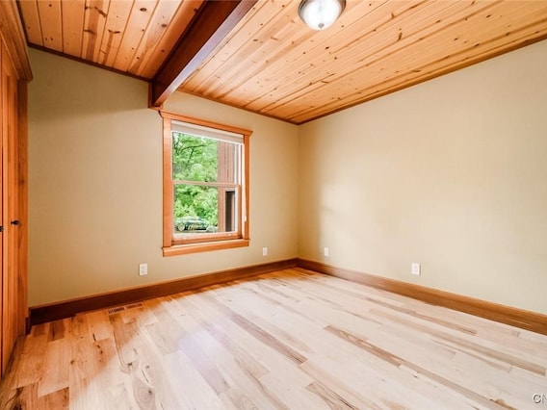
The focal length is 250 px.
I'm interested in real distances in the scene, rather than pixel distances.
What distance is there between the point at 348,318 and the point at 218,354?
3.89 ft

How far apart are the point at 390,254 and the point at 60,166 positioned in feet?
11.4

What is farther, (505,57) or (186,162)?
(186,162)

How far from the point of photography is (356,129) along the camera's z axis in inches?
133

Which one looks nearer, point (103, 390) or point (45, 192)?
point (103, 390)

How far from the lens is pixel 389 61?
2.36 m

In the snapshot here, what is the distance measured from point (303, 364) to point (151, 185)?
2.21 metres

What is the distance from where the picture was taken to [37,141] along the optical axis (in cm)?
202

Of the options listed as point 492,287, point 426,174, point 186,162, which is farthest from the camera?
point 186,162

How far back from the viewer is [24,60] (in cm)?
174

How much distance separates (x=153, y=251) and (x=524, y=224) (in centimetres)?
344

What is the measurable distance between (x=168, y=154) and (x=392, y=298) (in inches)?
114

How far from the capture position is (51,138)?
209cm

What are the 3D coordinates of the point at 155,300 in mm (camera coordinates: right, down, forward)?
(-1234, 996, 2563)

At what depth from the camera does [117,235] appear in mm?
2430

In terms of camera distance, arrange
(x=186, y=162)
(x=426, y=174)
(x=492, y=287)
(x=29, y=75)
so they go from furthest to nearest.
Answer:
(x=186, y=162)
(x=426, y=174)
(x=492, y=287)
(x=29, y=75)

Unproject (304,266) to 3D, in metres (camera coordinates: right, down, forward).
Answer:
(0.48, 0.96, 3.99)

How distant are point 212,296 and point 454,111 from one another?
10.2ft

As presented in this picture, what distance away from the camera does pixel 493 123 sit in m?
2.33

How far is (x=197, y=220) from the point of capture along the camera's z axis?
129 inches

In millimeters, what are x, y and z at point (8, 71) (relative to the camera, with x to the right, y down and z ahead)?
(-1791, -899, 1615)

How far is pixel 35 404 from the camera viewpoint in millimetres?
1212
